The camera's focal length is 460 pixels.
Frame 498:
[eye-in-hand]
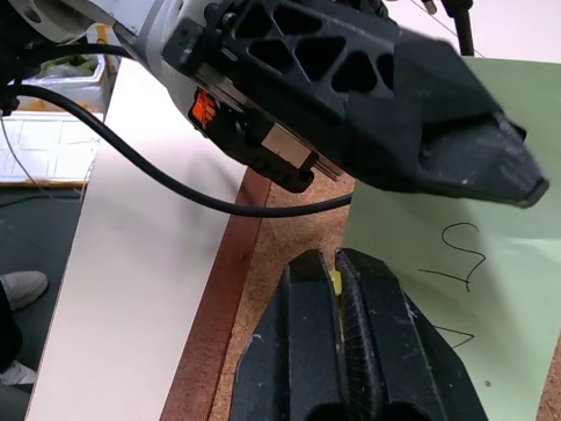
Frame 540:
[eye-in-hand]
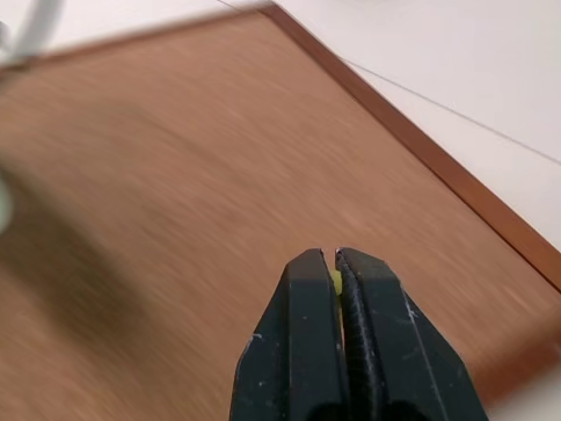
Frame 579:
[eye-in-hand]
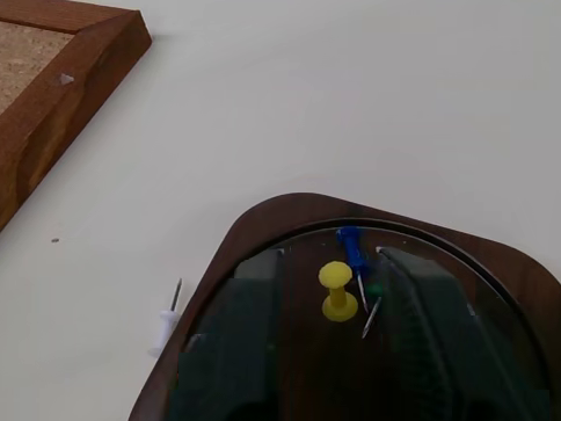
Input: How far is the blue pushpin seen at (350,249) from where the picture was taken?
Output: about 12.4 centimeters
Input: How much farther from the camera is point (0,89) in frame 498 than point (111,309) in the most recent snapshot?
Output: 6.9 centimeters
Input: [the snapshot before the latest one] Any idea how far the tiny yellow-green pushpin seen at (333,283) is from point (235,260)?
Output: about 15.4 centimeters
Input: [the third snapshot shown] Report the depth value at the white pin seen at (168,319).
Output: about 13.0 centimeters
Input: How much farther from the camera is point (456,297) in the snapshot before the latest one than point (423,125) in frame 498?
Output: 12.7 centimeters
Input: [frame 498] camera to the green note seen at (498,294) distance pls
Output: about 10.3 centimeters
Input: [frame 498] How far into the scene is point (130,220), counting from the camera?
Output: about 25.8 centimeters
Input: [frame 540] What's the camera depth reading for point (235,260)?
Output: about 22.7 centimeters
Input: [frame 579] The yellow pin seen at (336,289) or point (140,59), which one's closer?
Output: the yellow pin seen at (336,289)
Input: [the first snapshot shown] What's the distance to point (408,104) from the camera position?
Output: about 8.1 centimeters
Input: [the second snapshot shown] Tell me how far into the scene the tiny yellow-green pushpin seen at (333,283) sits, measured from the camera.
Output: about 7.7 centimeters
